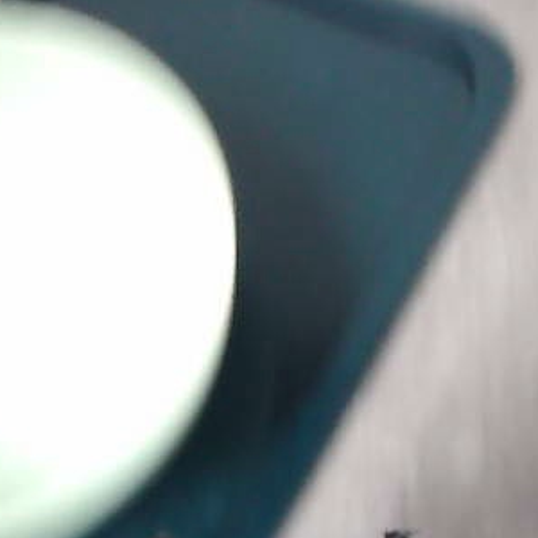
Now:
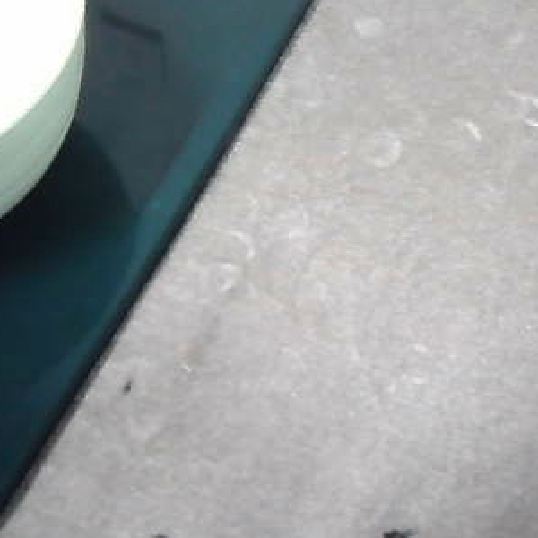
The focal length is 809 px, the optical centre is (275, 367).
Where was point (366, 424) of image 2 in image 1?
out of view
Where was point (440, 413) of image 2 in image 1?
out of view
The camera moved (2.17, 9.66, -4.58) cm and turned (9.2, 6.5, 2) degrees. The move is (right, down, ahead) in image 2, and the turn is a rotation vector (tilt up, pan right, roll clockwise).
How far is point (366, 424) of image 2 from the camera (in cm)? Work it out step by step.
Match in image 1: out of view, so can't triangulate
Depth ≈ 22.7 cm
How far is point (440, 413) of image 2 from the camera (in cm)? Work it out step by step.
Match in image 1: out of view, so can't triangulate
Depth ≈ 22.9 cm
